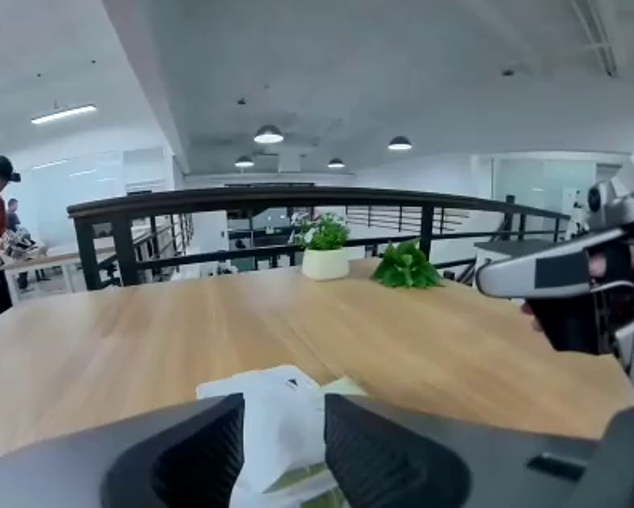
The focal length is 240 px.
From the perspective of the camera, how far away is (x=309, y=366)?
28.4 centimetres

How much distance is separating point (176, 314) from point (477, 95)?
560.7cm

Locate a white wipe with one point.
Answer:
(280, 420)

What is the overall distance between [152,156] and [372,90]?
15.324 ft

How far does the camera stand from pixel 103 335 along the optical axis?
1.001ft

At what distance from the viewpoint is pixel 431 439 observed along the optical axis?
52 mm

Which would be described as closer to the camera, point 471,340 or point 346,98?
point 471,340

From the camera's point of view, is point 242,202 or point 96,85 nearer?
point 242,202

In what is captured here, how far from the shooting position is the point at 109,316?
1.232 ft

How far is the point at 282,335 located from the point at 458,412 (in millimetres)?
253

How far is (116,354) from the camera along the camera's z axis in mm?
262

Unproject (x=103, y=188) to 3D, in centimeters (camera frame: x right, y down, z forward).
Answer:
(-420.7, -144.1, 371.7)

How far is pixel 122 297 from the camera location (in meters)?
0.478

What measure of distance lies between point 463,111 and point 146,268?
18.691 ft

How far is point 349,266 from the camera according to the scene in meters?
0.753

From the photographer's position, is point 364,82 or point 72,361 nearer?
point 72,361

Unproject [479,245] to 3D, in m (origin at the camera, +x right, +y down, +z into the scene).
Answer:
(0.983, -0.062, 1.364)

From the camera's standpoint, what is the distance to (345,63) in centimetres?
362.2
